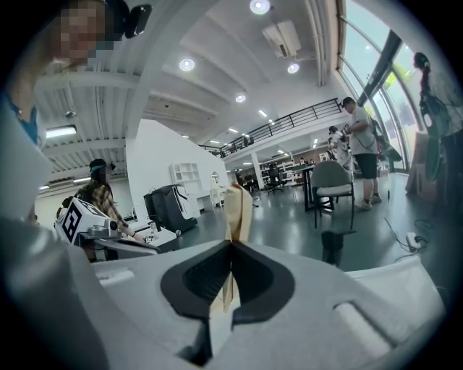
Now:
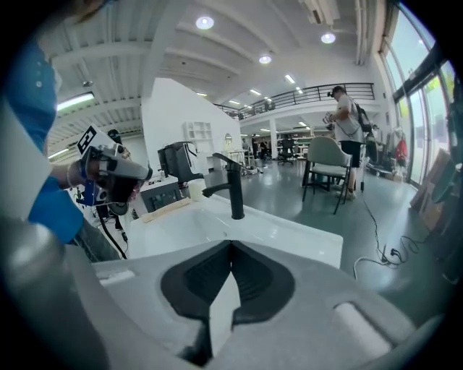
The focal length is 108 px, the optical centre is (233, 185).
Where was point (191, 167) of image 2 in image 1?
[182, 212]
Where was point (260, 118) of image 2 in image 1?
[241, 153]
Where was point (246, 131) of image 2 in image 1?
[229, 167]
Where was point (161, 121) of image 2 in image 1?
[146, 164]
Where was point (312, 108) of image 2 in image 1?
[288, 135]
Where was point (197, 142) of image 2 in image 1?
[185, 183]
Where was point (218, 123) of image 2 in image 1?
[203, 163]
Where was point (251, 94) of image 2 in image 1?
[229, 132]
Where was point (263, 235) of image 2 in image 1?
out of view
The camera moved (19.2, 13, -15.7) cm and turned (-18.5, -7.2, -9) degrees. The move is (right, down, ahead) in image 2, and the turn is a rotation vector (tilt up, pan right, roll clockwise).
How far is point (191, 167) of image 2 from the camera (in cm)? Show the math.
Match in image 1: (182, 212)
Lens distortion: small
Corrected for the turn = (182, 212) rotated by (18.5, 7.2, 9) degrees = (198, 170)
Disparity in x = 198 - 191 = 7 px, too small to triangulate
Depth ≈ 251.0 cm
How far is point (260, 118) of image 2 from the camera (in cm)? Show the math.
Match in image 1: (241, 153)
Lens distortion: too large to triangulate
Depth ≈ 575.3 cm
